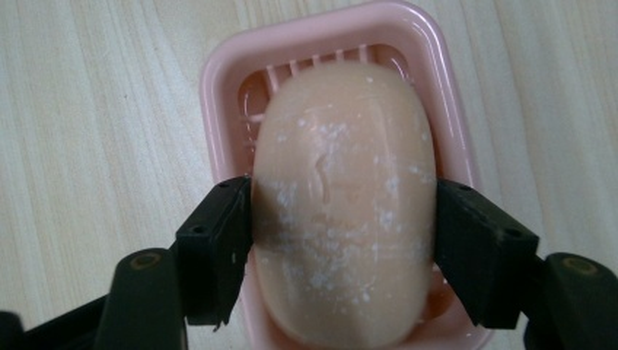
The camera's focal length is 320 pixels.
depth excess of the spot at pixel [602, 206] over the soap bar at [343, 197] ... 6 centimeters.
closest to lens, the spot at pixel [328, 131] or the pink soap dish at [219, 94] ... The spot at pixel [328, 131].
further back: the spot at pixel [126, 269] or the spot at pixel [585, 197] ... The spot at pixel [585, 197].
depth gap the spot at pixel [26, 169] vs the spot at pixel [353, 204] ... 7 centimeters.
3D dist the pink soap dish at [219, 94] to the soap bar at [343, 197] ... 6 centimeters.
